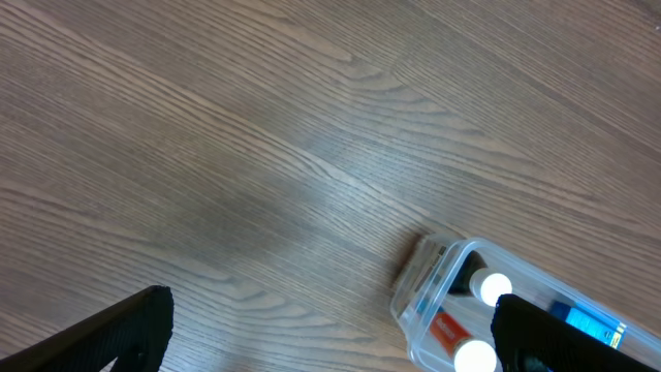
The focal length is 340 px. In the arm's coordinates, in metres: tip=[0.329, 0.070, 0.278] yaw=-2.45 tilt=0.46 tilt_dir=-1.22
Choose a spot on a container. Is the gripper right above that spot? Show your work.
Container: at (428, 275)
Spot straight below the gripper: (288, 211)
Gap right in the picture ≈ 0.138 m
Gap up in the picture ≈ -0.060 m
Picture right, in the arm's axes = (cos(yaw), sin(yaw)) = (cos(-2.45), sin(-2.45)) = (-0.770, -0.638)
Picture up, in the arm's axes = (-sin(yaw), cos(yaw)) = (0.638, -0.770)
Move = gap right * picture right + gap up * picture up = 0.138 * (-0.770, -0.638) + (-0.060) * (0.638, -0.770) = (-0.145, -0.042) m
New position = tip + move = (0.329, 0.070) + (-0.145, -0.042) = (0.184, 0.028) m
Length of the move = sqrt((-0.145)^2 + (-0.042)^2) = 0.151 m
Lined up (within 0.02 m)? 0.151 >= 0.02, so no
